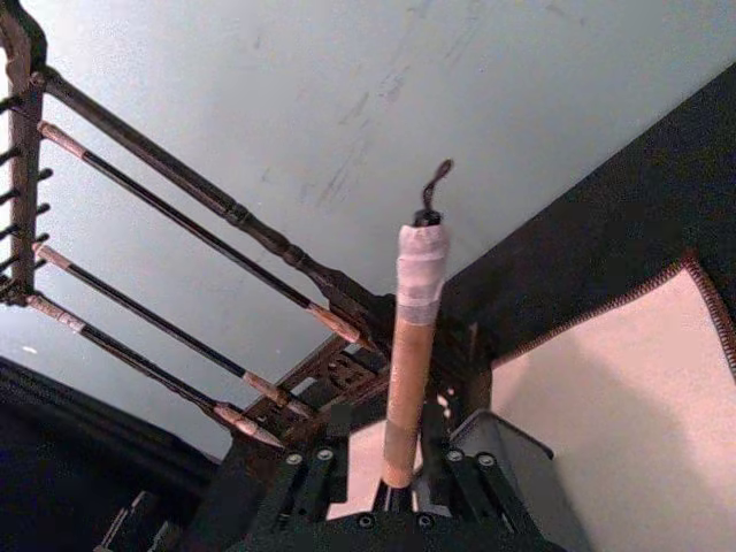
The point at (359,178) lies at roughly 17.0 in from the camera.
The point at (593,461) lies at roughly 8.3 in from the camera.
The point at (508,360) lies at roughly 12.2 in from the camera.
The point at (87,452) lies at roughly 37.9 in from the camera.
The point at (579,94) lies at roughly 13.0 in from the camera.
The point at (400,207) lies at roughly 17.4 in from the camera.
